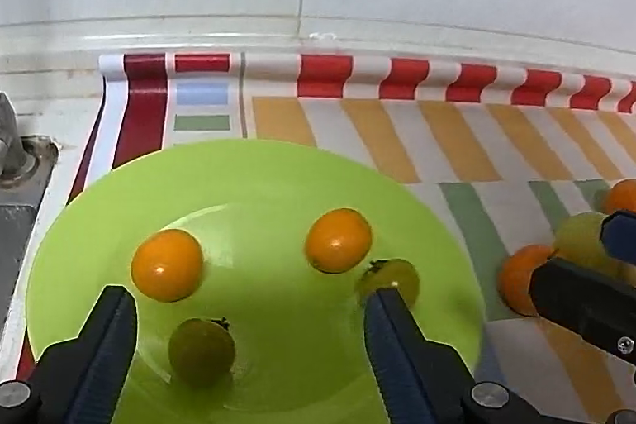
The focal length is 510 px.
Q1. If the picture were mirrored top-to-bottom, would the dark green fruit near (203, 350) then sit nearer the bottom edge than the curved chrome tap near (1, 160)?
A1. no

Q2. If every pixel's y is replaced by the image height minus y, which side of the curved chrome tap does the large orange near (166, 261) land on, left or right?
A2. right

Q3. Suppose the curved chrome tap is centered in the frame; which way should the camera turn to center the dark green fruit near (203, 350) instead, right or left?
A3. right

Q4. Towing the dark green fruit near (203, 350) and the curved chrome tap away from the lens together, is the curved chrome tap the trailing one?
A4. no

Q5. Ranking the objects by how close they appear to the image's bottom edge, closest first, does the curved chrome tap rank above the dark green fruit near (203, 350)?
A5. no

